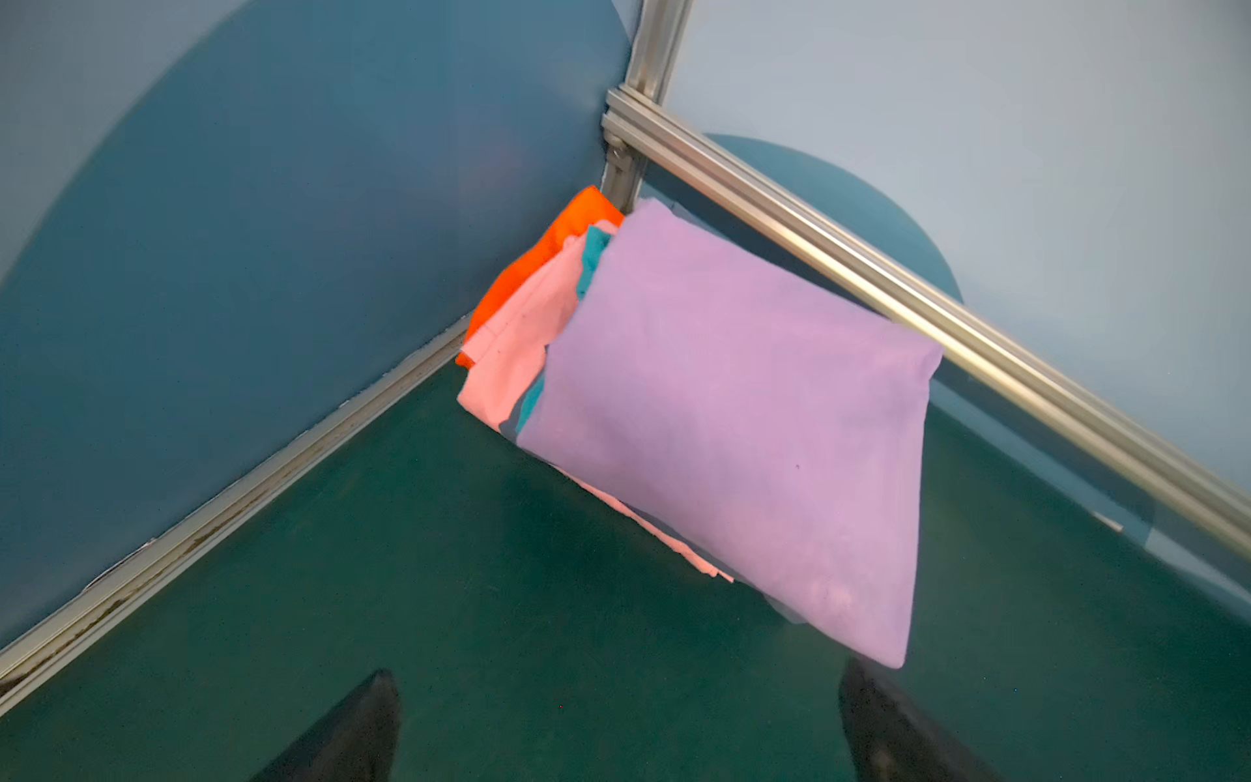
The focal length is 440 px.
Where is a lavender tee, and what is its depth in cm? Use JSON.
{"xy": [731, 434], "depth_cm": 21.3}
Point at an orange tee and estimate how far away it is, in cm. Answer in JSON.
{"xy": [558, 232], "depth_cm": 32.8}
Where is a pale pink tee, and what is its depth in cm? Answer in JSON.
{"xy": [522, 340], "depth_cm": 28.0}
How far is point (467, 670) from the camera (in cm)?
22.3
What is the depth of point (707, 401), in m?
0.22
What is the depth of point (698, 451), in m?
0.21
